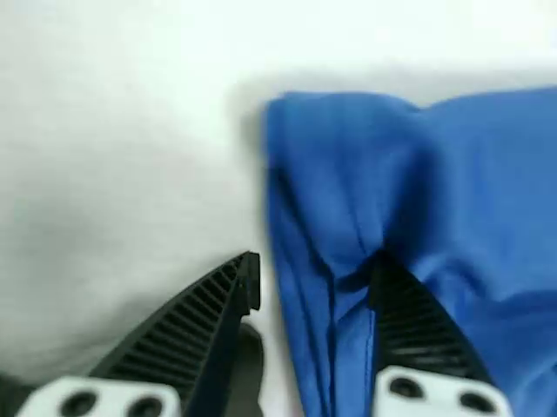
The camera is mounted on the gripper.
Prompt: what is distance of the spot at (33, 362) to the camera
[centimeters] Answer in JSON.
Response: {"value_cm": 14.8}

Prompt: Check whether the distance from the camera to the spot at (396, 280) is below 20 cm. Answer in JSON.
Response: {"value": true}

Prompt: Nearer to camera: the spot at (406, 357), or the spot at (375, 238)? Answer in JSON.
Response: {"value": "spot at (406, 357)"}

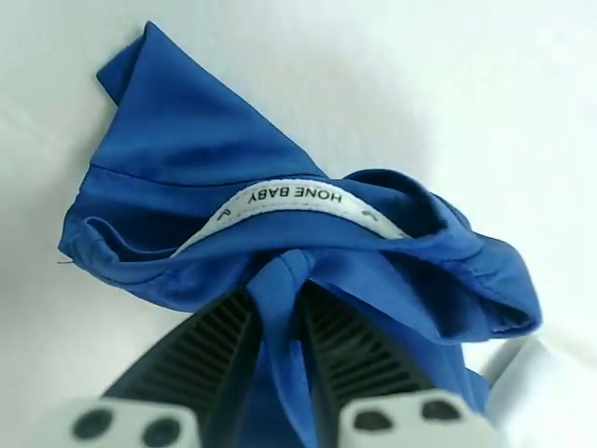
Prompt: what is distance of the spot at (72, 336) to the camera
[centimeters] Answer in JSON.
Response: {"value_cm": 19.8}

Prompt: Check whether the distance from the camera to the spot at (576, 191) is below 10 cm. Answer in JSON.
Response: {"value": false}

Prompt: Nearer to camera: the spot at (571, 321), or the spot at (464, 417)? Answer in JSON.
Response: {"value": "spot at (464, 417)"}

